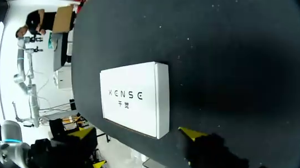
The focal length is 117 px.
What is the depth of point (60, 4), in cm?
223.7
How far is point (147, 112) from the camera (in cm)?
22.3
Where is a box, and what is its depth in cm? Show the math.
Pixel: (133, 98)
Edge pixels: (134, 64), (134, 131)
Size in pixels = 131 - 64 = 67 px
True size ≈ 14.8 cm
Distance from the camera = focal length × true size / size in pixels = 117 × 14.8 / 67 = 25.8 cm
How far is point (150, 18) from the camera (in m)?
0.240
